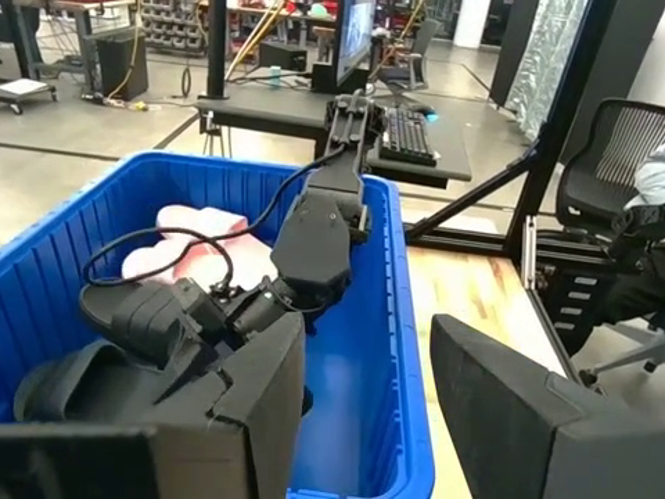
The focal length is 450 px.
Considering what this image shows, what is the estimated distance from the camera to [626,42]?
9.480ft

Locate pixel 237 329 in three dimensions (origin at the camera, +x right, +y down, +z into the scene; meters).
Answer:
(-0.074, 0.062, 0.350)

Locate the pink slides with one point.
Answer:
[196, 259]

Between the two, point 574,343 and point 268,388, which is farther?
point 574,343

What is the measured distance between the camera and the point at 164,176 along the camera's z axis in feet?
2.155

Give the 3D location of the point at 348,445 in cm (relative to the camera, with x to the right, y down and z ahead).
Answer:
(1.8, 21.8, 49.5)

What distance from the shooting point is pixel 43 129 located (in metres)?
2.685

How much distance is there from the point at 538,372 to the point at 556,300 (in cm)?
102.3

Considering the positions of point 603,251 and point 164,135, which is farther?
point 164,135

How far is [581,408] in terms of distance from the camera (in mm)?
63

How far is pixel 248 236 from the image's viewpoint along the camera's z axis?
1.974 ft

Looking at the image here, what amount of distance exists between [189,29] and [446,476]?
527.2 centimetres

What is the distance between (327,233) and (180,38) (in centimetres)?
522.9

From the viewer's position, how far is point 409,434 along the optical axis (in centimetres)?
31.0

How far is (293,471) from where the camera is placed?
1.530 ft

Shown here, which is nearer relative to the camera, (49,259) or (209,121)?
(49,259)

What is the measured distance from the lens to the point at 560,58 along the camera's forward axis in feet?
11.711

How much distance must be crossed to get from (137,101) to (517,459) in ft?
11.877
